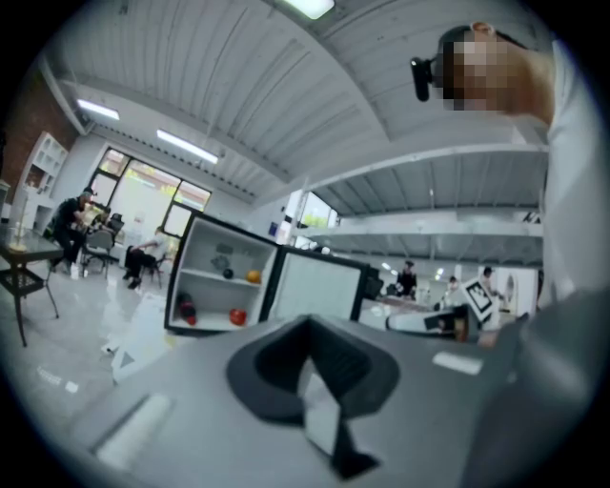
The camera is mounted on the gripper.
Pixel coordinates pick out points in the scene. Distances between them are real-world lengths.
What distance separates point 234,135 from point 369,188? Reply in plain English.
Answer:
Estimated: 2.28 m.
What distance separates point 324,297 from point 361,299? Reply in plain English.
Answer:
Estimated: 0.16 m.
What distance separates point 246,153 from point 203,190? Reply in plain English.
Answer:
Estimated: 2.04 m.
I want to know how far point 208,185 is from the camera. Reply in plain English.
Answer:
Depth: 3.18 m.
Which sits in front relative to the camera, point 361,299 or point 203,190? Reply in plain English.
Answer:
Going with point 361,299.
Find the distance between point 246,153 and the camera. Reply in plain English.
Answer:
Somewhere near 2.11 m.
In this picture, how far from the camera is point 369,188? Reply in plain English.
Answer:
I'd say 0.99 m.
